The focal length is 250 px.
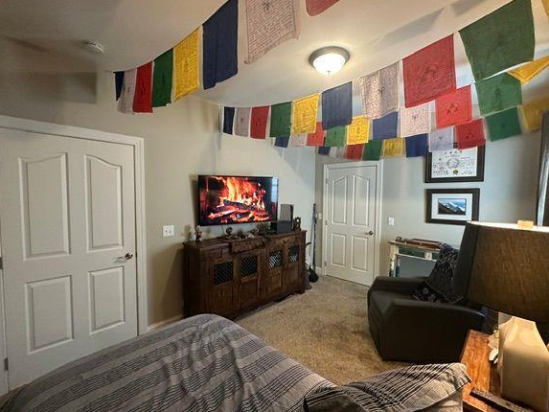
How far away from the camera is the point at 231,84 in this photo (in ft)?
8.23

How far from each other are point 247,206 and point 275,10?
7.98ft

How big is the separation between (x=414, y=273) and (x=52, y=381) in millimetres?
3855

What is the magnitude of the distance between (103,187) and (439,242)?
3.81 metres

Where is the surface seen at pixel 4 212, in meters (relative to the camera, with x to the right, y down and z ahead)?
(-1.91, 0.04, 1.82)

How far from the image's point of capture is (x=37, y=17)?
5.17 feet

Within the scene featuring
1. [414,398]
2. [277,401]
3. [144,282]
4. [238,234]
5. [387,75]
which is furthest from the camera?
[238,234]

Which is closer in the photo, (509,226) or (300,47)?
(509,226)

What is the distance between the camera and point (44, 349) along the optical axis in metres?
2.01

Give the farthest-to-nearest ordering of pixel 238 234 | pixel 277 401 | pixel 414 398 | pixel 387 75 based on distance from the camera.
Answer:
pixel 238 234 → pixel 387 75 → pixel 277 401 → pixel 414 398

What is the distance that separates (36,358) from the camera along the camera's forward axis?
6.50 ft

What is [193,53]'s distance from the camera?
62.7 inches

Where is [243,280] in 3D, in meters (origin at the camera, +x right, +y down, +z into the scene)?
(-0.35, 0.86, 2.92)

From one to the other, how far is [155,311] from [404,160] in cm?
371

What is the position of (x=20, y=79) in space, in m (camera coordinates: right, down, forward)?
(-1.83, -0.91, 1.87)

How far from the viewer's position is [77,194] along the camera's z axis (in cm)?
213

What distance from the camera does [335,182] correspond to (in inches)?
171

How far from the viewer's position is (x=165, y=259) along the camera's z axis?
2704mm

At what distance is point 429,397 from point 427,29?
2.03 meters

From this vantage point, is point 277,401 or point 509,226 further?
point 277,401

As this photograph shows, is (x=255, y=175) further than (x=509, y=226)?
Yes

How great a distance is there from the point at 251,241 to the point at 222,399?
192 cm

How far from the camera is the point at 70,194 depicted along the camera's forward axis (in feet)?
6.87
